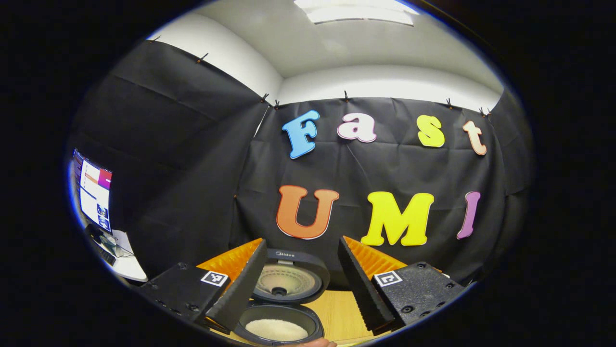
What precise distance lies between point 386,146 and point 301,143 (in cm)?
44.3

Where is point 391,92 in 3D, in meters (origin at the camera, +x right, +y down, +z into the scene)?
(0.743, -0.825, 1.011)

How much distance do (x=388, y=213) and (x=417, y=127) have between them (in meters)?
0.515

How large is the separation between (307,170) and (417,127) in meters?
0.644

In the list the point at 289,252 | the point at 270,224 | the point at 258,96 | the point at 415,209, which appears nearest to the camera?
the point at 289,252

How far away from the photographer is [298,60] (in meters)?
1.243

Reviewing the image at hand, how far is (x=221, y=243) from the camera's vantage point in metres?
0.691

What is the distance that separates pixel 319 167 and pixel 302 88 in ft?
3.646

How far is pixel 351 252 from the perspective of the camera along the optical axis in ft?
0.349

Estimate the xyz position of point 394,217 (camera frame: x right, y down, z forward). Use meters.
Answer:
(0.368, 0.207, 0.547)

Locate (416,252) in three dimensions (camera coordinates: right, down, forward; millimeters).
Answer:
(481, 391, 457)

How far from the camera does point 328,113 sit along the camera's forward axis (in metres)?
0.843

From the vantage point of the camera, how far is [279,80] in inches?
55.65

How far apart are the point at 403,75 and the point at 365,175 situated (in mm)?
1458

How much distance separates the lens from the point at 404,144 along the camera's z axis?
62.3cm

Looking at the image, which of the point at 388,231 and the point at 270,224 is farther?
the point at 270,224

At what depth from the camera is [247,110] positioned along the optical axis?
88.2 centimetres

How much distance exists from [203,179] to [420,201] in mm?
1059

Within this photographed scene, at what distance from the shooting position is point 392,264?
3.11 inches

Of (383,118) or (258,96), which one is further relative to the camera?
(258,96)

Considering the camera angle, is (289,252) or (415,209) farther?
(415,209)

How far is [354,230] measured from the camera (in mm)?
592

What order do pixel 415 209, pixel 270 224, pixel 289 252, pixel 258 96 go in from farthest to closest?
pixel 258 96 → pixel 270 224 → pixel 415 209 → pixel 289 252
